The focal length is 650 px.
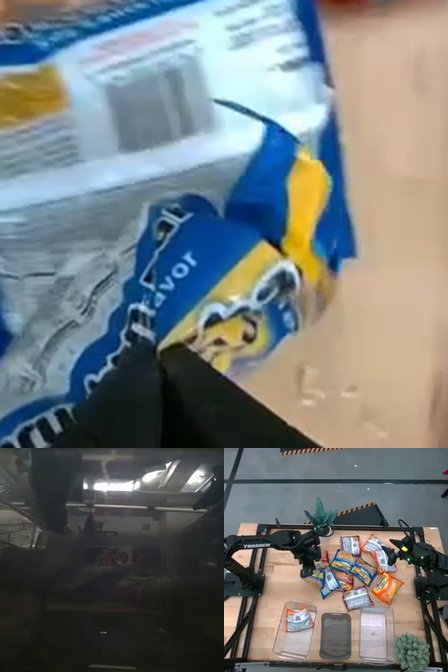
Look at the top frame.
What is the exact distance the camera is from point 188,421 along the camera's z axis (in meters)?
0.079

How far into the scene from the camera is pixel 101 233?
186 millimetres

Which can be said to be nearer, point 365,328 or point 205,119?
point 205,119

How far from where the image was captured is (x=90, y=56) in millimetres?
177

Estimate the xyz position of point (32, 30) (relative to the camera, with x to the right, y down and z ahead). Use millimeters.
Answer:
(-55, -56, 183)

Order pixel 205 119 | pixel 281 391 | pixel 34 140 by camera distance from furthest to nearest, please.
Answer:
pixel 281 391 > pixel 205 119 > pixel 34 140

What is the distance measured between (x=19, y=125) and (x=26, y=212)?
0.081 feet

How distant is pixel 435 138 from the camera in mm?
305

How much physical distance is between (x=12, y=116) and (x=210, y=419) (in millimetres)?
118

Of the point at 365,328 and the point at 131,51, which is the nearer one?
the point at 131,51

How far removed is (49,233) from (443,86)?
0.663ft

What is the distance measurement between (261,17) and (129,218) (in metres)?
0.072

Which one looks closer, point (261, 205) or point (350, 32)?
point (261, 205)

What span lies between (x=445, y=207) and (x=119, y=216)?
17.0 cm

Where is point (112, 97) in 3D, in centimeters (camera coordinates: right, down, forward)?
(-3.1, -3.5, 17.9)

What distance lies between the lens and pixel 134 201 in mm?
187

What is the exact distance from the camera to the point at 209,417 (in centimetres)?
7.8

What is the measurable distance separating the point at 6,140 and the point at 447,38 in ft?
0.716

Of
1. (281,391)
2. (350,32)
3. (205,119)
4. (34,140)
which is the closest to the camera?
(34,140)

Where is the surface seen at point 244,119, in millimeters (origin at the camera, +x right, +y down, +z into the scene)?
(5, -31, 198)

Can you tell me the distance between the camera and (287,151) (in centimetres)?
20.3

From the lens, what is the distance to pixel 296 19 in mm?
210

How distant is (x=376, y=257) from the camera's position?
28.6 cm
